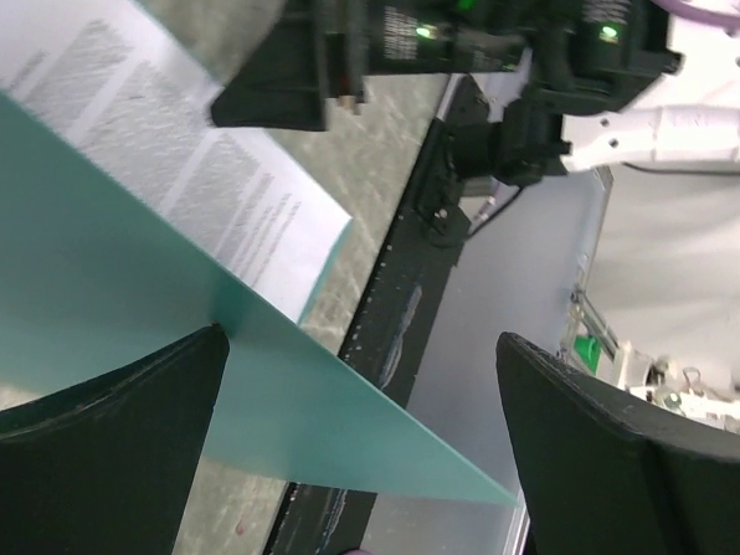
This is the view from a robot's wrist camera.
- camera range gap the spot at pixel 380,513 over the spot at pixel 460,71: 0.218 meters
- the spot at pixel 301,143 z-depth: 0.431 meters
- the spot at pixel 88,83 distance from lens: 0.306 meters
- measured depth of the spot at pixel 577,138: 0.460 meters
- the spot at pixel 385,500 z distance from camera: 0.542 meters
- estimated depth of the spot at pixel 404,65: 0.315 meters
